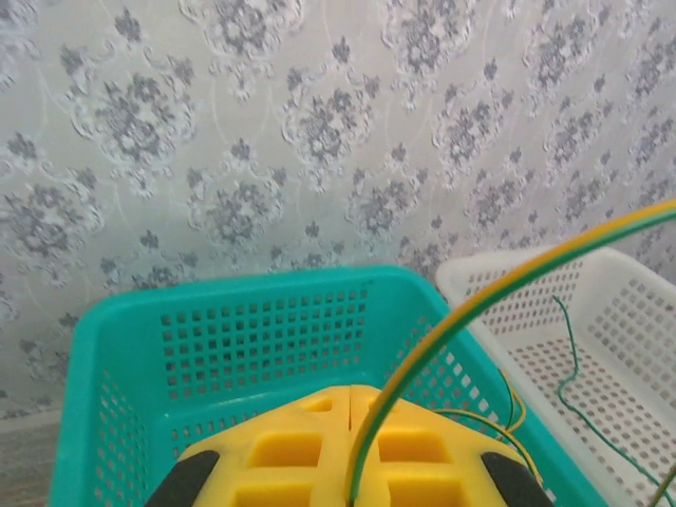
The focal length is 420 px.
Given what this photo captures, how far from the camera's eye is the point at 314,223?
1.047ft

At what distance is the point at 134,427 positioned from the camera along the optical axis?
0.279 metres

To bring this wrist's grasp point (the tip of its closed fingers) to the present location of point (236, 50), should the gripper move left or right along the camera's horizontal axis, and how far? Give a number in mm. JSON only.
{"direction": "left", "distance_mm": 61}

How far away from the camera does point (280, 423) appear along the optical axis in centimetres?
7.3

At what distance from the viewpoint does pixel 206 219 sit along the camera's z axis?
11.17 inches

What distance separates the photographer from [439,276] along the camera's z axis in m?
0.369

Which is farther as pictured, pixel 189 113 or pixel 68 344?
pixel 68 344

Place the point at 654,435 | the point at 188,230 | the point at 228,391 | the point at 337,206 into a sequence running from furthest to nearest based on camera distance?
1. the point at 654,435
2. the point at 228,391
3. the point at 337,206
4. the point at 188,230

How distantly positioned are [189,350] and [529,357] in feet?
1.138

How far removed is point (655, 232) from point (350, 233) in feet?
1.407

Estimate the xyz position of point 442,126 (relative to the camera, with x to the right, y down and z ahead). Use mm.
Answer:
(74, -95, 308)

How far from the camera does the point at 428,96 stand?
0.289 m

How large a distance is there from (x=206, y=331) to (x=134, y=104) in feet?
0.542

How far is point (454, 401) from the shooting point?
306 millimetres

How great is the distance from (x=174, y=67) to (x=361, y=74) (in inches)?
4.39

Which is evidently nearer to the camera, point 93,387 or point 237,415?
point 93,387

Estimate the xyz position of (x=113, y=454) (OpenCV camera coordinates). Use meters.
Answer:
(-0.129, 0.113, 0.230)

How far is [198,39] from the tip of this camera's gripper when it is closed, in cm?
21.1

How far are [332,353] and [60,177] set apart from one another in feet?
0.795

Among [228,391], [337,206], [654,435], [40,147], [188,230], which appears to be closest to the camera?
[40,147]

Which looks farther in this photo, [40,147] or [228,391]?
[228,391]

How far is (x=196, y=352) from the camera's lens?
316 millimetres

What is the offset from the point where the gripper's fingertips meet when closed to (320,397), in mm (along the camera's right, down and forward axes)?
(-6, -6, -9)

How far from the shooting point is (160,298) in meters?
0.289

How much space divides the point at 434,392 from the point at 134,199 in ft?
0.841

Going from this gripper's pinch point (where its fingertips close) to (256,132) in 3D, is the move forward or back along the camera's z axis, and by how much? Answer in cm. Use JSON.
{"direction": "forward", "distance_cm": 16.8}

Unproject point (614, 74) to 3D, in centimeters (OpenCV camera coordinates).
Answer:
(22.4, -14.9, 33.9)
